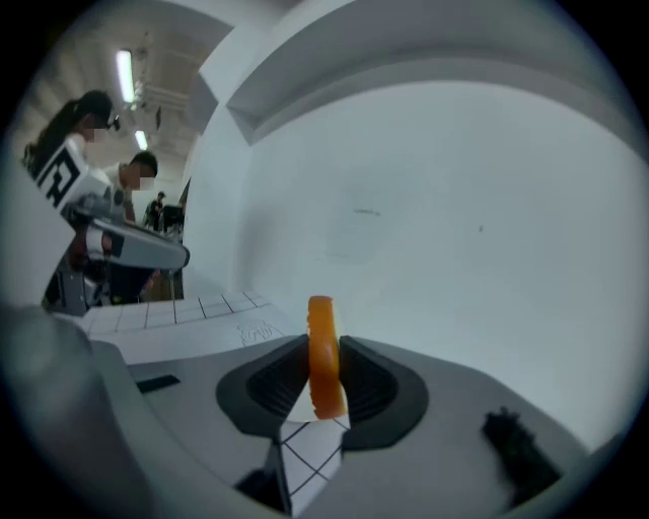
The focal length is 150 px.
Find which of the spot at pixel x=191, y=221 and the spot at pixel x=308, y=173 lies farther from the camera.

spot at pixel x=191, y=221

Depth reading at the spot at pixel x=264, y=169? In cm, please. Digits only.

46.9

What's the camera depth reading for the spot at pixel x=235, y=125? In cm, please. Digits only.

47.0

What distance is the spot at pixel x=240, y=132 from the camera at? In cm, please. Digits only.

49.7

